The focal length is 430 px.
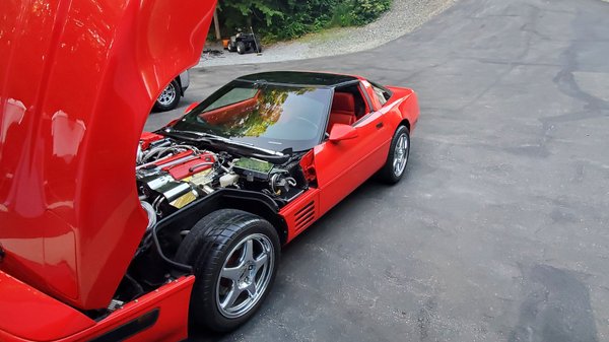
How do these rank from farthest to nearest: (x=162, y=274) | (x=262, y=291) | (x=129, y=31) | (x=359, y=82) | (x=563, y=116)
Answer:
(x=563, y=116)
(x=359, y=82)
(x=262, y=291)
(x=162, y=274)
(x=129, y=31)

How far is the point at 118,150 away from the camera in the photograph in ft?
5.85

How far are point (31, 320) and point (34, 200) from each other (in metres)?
0.50

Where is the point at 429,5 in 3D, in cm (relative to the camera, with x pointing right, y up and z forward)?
(578, 763, 1986)

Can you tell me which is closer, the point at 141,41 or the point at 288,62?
the point at 141,41

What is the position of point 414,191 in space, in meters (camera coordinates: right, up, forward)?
(1.15, -0.21, 4.48)

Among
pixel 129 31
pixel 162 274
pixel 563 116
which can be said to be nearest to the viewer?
pixel 129 31

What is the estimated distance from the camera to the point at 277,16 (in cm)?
1809

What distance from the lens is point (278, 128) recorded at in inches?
140

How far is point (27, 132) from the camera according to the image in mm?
1916

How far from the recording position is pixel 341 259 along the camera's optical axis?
11.0 feet

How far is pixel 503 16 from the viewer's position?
664 inches

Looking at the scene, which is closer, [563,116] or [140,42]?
[140,42]

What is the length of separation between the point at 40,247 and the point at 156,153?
1.51 metres

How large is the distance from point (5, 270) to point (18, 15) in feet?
3.93

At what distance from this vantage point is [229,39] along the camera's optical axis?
17312mm

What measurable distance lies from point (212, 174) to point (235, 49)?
14.1 meters

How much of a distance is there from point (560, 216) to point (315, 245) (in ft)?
7.52

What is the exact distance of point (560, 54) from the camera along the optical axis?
11.6 metres

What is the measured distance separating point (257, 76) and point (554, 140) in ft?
13.5

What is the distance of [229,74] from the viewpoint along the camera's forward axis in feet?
38.2

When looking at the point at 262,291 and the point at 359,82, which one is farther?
the point at 359,82

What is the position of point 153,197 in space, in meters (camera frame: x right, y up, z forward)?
(-0.95, -0.17, 2.71)
